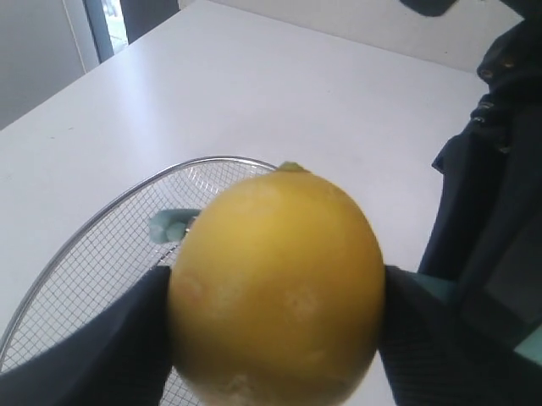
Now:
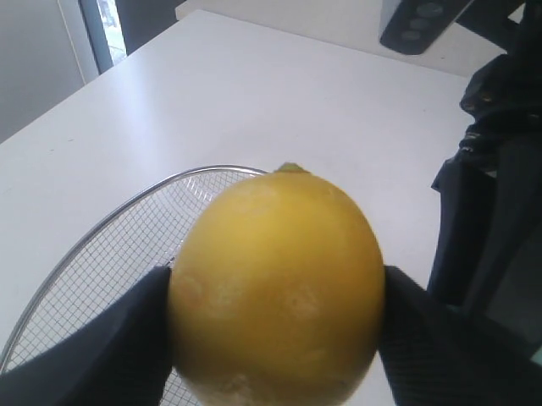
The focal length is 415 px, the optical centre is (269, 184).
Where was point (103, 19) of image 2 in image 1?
[104, 8]
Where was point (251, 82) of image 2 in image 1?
[253, 73]
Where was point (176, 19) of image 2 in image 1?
[179, 9]
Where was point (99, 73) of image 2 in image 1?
[99, 61]
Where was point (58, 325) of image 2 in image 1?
[57, 312]
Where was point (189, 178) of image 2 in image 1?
[190, 169]
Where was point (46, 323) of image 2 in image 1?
[45, 310]
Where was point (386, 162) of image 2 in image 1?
[388, 157]
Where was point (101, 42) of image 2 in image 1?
[102, 31]
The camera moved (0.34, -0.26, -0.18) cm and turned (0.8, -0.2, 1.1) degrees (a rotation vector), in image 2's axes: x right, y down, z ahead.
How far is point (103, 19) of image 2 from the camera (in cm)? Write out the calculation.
Same point in image 1: (104, 8)
Lens distortion: small
Without the rotation = (104, 8) rotated by (-0.8, 0.2, -1.1) degrees = (103, 18)
Parallax in y = 18 - 19 = -1 px, too small to triangulate
Estimated depth ~ 109.8 cm
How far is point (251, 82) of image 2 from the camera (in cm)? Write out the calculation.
Same point in image 1: (253, 73)
Lens distortion: small
Without the rotation = (253, 73) rotated by (-0.8, 0.2, -1.1) degrees = (252, 80)
Parallax in y = 80 - 82 = -2 px, too small to triangulate
Estimated depth ~ 68.2 cm
